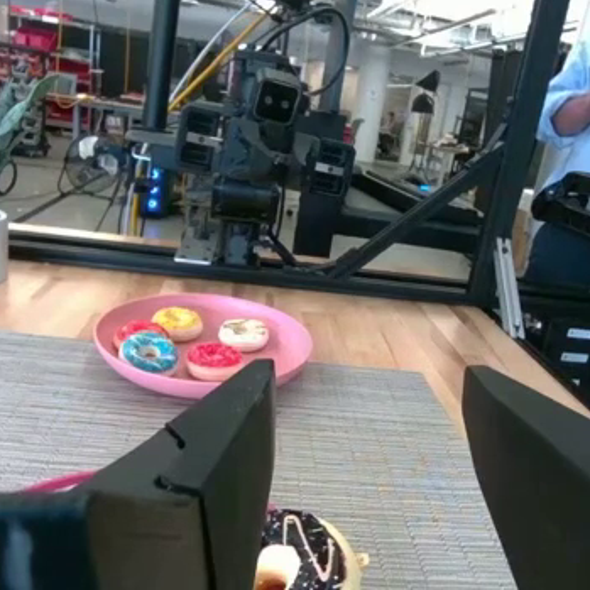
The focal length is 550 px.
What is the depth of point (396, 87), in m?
3.81
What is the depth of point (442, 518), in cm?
38.2
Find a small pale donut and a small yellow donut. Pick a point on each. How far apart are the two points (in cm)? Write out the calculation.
Small pale donut: pixel (245, 335), depth: about 53.8 cm
Small yellow donut: pixel (181, 322), depth: about 54.6 cm
Gap across the image: about 6.7 cm
Depth gap = 54.6 - 53.8 = 0.8 cm
Total distance = sqrt(gap across the image^2 + depth gap^2) = sqrt(6.7^2 + 0.8^2) = 6.7 cm
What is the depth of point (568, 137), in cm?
94.3
